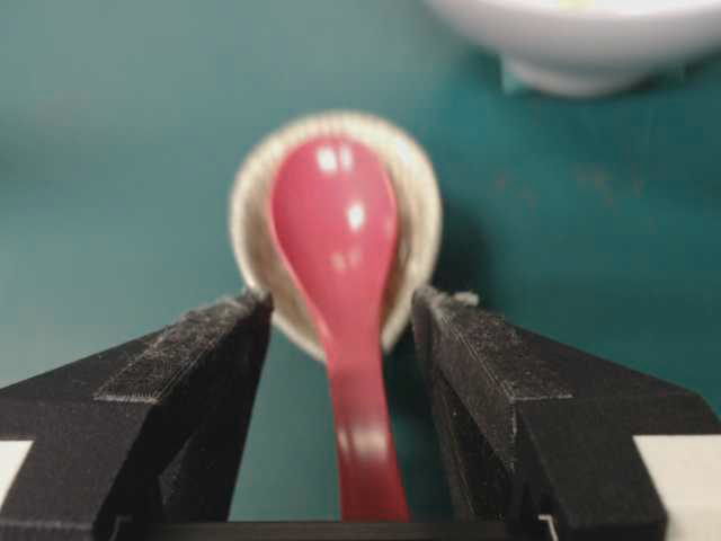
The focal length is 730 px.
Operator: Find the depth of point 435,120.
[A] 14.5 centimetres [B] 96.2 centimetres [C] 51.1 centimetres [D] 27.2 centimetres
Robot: [D]
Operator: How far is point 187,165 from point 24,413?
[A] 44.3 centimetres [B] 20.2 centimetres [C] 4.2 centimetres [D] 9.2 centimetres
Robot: [B]
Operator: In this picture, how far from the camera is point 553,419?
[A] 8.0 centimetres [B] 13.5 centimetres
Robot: [A]
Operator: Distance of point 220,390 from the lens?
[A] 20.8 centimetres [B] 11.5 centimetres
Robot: [B]
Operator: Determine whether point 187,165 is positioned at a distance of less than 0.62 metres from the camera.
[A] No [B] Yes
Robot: [B]
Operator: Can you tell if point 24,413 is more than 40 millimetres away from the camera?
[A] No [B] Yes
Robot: [B]
